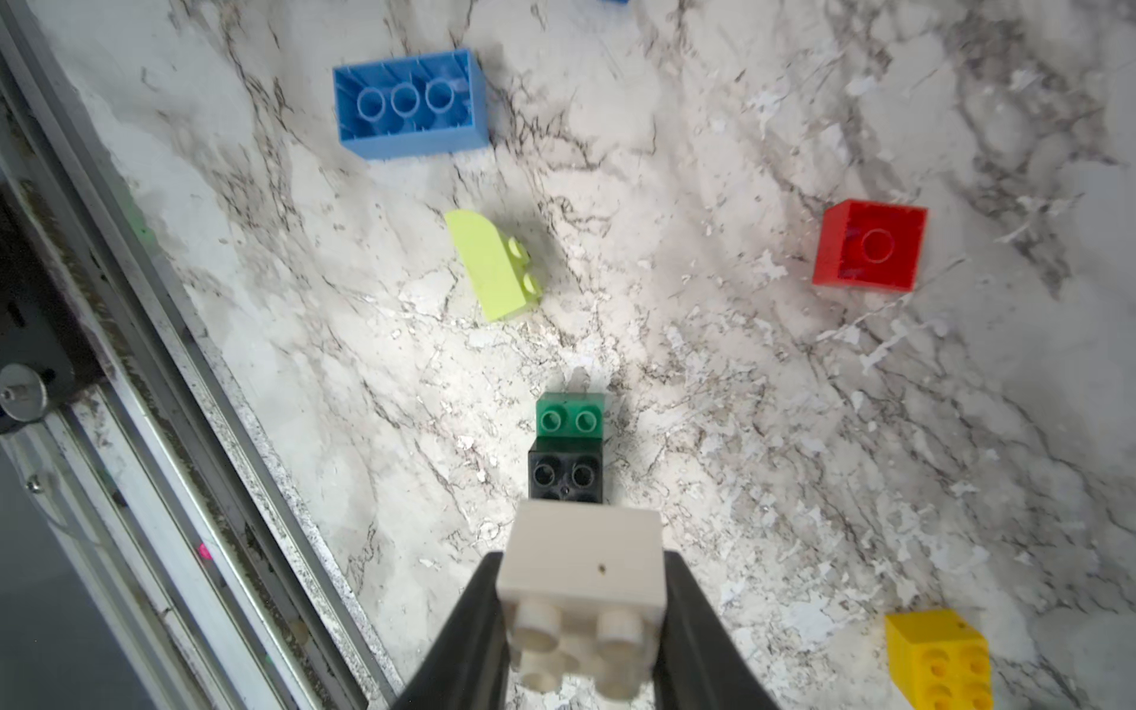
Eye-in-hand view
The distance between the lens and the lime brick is 16.9 cm.
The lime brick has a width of 2.6 cm.
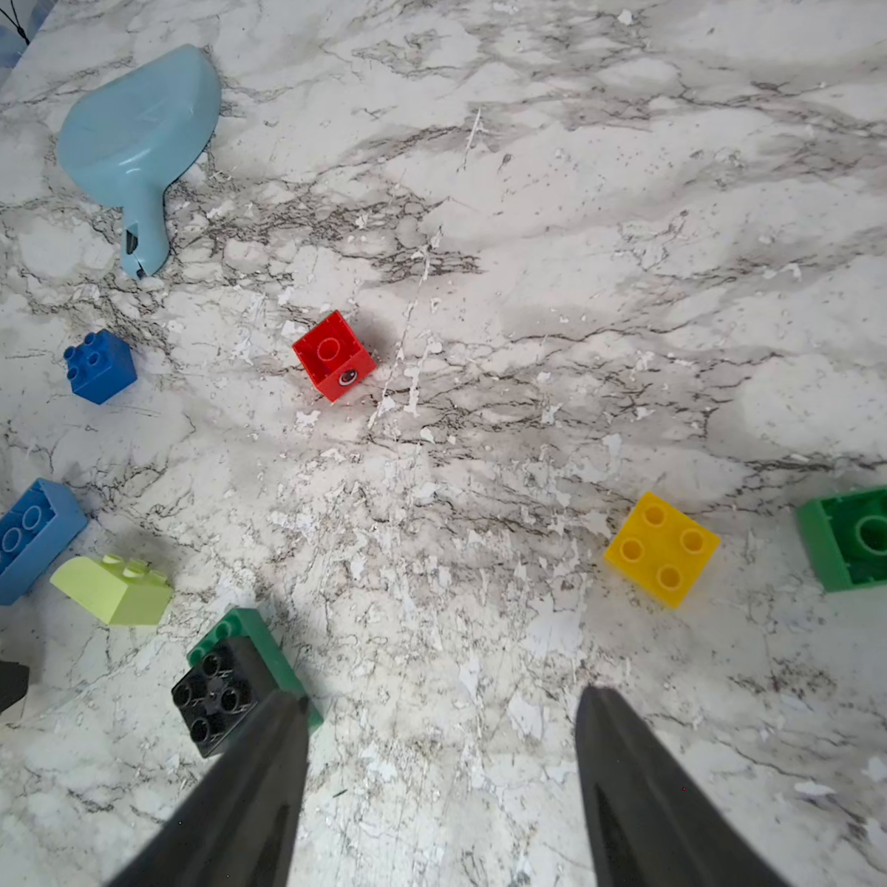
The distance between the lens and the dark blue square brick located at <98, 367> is 30.7 cm.
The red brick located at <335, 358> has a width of 3.2 cm.
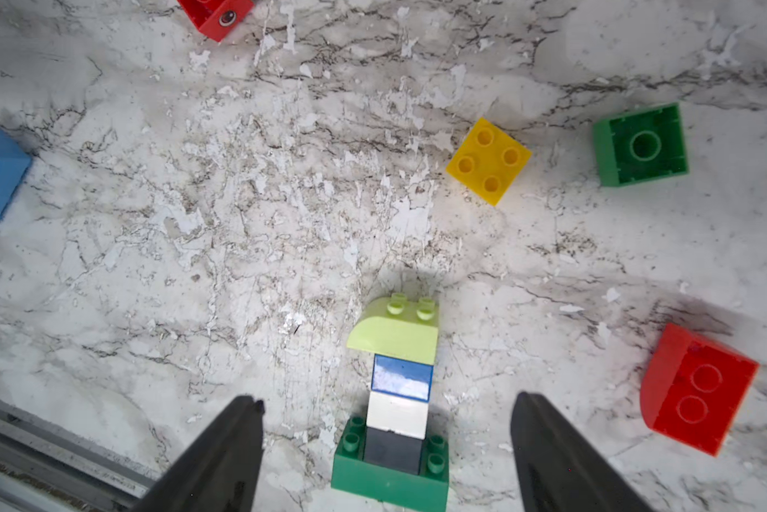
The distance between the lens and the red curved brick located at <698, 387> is 17.5 cm.
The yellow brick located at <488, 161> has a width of 3.2 cm.
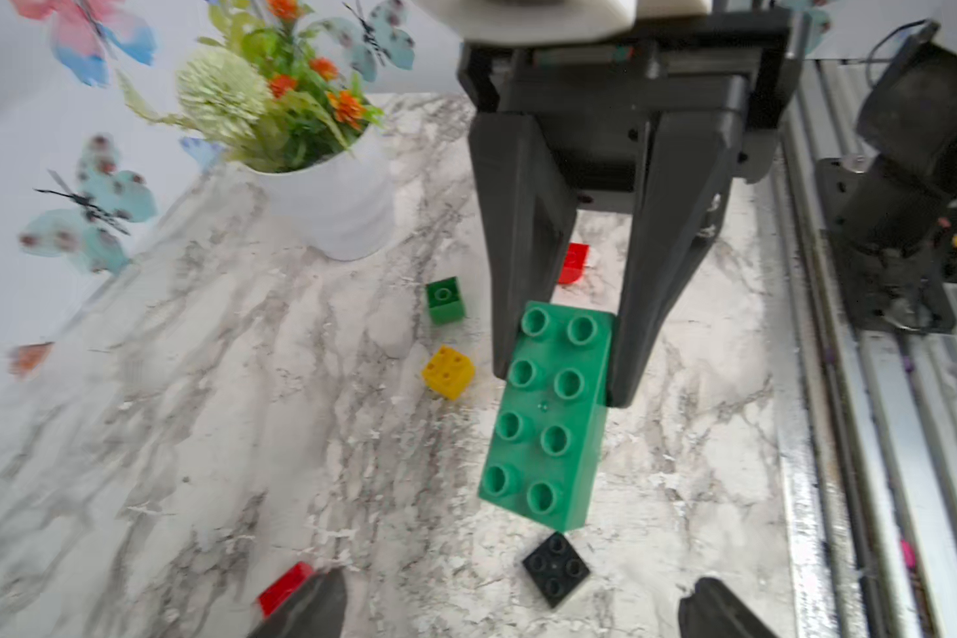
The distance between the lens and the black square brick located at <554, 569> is 28.3 cm.
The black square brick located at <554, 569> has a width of 3.3 cm.
